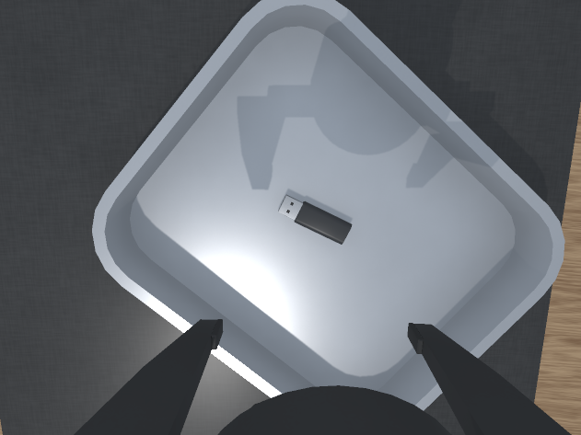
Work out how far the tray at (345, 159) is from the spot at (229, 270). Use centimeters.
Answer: Taking depth into account, the tray at (345, 159) and the spot at (229, 270) are 10.4 cm apart.
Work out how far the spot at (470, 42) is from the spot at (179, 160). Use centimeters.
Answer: Taking depth into account, the spot at (470, 42) and the spot at (179, 160) are 19.1 cm apart.
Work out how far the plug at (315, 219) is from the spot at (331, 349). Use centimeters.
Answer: Taking depth into account, the plug at (315, 219) and the spot at (331, 349) are 9.5 cm apart.
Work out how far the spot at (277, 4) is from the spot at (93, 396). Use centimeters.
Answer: Taking depth into account, the spot at (277, 4) and the spot at (93, 396) are 28.1 cm apart.
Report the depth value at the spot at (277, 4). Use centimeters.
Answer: The spot at (277, 4) lies at roughly 18.8 cm from the camera.
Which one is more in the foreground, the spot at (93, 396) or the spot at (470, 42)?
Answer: Between the spot at (470, 42) and the spot at (93, 396), the nearer to the camera turns out to be the spot at (470, 42).
